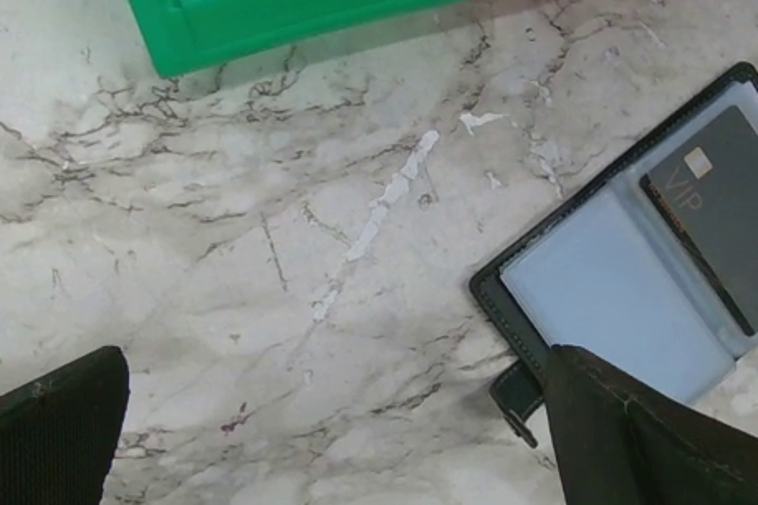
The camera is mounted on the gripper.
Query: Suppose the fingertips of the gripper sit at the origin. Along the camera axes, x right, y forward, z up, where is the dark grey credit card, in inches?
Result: (6.5, 6.0, 1.7)
